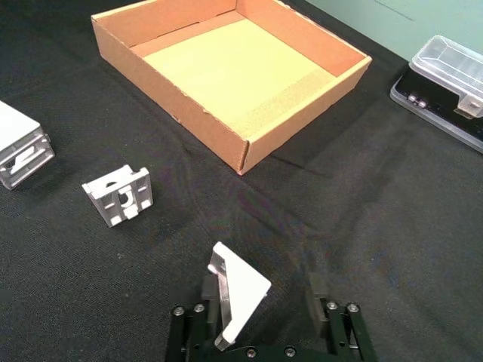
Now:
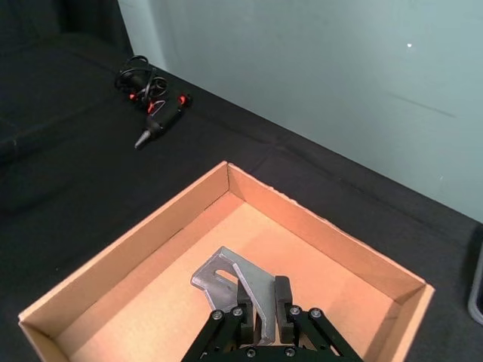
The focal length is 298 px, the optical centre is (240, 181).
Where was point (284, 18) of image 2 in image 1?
out of view
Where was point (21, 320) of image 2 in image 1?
[95, 18]
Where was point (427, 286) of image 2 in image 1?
[367, 57]
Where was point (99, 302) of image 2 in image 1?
[138, 46]
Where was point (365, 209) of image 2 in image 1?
hidden
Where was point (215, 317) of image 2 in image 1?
on the gripper
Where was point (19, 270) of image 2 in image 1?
[69, 21]
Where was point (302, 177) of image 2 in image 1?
hidden
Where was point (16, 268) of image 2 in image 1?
[66, 20]
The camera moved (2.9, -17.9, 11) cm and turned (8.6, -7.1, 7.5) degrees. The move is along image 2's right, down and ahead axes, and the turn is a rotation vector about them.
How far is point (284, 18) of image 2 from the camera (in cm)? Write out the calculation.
Same point in image 1: out of view, so can't triangulate
Estimated depth ≈ 60.6 cm
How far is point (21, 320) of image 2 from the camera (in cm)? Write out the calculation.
Same point in image 1: (95, 18)
Lens distortion: small
Without the rotation = (95, 18) rotated by (-8.6, 7.1, -7.5) degrees = (131, 94)
Disparity in y = 94 - 320 = -226 px
Pixels from centre = 94 - 181 = -87 px
Depth = (focal length * move down - pixels from centre * move ahead) / disparity = (298 * (-17.9) - (-87) * 11) / (-226) = (-5334.2 - (-957)) / (-226) = -4377.2 / (-226) = 19.4 cm
